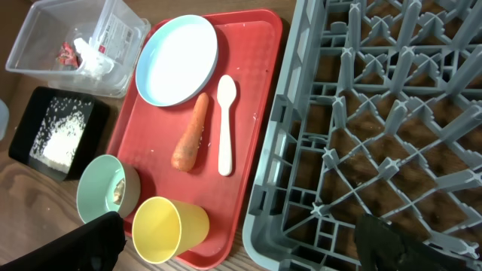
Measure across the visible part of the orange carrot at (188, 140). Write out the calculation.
True size ≈ 13.0 cm
Endpoints: (179, 170), (205, 93)
Size in pixels = √((205 - 179)² + (170 - 93)²) = 81 px
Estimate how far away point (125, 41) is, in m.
0.489
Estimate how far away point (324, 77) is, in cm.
33.9
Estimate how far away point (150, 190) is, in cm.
41.8
